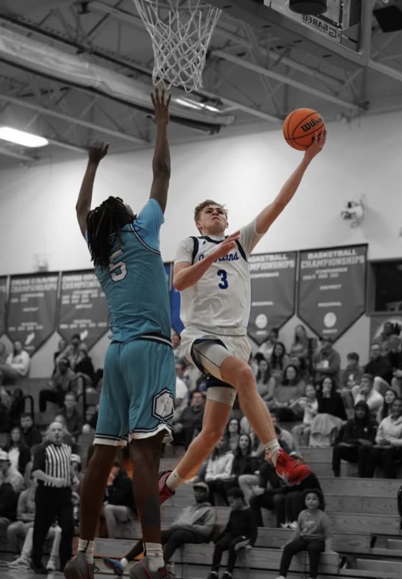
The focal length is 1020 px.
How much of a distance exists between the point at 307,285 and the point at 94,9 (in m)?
7.59

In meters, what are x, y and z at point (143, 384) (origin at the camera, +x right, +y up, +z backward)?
(-0.34, -0.56, -6.01)

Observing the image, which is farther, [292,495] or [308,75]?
[308,75]

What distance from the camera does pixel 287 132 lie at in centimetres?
759

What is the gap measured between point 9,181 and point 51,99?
3.92m

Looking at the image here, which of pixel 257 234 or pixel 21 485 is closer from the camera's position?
pixel 257 234

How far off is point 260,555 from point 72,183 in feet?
47.6

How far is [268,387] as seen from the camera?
65.7 ft

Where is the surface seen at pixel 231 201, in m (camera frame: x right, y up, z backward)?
(0.73, 2.11, -24.33)

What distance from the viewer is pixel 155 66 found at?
10248mm

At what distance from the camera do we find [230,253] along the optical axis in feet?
24.9

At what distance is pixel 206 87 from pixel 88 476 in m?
18.2

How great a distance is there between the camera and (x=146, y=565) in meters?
5.73

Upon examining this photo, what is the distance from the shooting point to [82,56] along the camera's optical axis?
70.9 feet

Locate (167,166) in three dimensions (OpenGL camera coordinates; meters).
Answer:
(-0.21, 0.78, -6.46)

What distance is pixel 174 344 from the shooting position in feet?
73.3

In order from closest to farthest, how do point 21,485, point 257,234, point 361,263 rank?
point 257,234, point 21,485, point 361,263

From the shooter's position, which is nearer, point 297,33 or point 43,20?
point 297,33

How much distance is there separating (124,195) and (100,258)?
775 inches

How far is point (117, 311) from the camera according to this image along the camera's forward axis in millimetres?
6233

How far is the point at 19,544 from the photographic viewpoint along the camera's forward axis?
57.4ft

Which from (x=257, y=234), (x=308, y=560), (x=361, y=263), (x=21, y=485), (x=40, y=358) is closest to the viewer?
(x=257, y=234)

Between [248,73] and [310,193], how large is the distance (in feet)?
10.6
